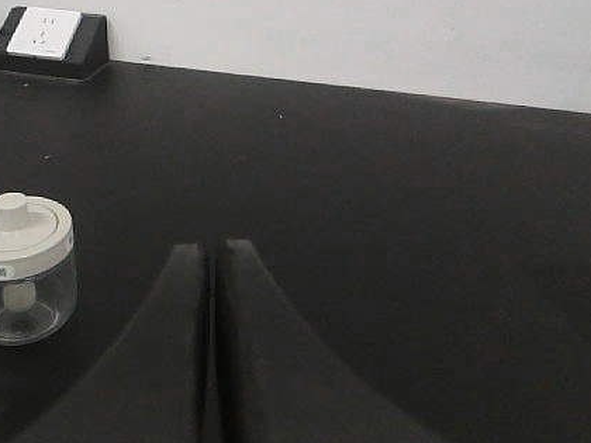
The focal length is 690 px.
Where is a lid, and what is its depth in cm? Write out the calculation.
Pixel: (14, 236)
Edges: (11, 193), (11, 279)
Apparent span = 279 - 193 = 86 px
Actual span ≈ 5.8 cm
Depth = focal length * actual span / apparent span = 690 * 5.8 / 86 = 46.5 cm
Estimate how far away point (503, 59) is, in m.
0.88
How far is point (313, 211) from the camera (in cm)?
65.6
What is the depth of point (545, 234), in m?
0.63
